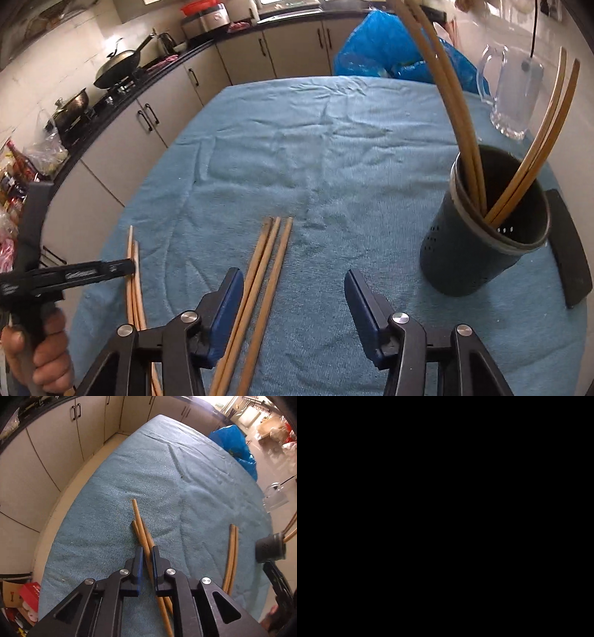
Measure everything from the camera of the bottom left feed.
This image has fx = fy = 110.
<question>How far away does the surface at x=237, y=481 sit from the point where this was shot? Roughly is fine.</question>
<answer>27cm from the camera.</answer>
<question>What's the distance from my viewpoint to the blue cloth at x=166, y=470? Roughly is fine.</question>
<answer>Roughly 19cm from the viewpoint.</answer>
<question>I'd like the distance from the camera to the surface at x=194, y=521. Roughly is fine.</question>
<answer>Roughly 17cm from the viewpoint.</answer>
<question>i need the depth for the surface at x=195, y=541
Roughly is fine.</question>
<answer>I'd estimate 16cm.</answer>
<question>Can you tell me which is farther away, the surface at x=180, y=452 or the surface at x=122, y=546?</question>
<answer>The surface at x=180, y=452 is deeper.</answer>
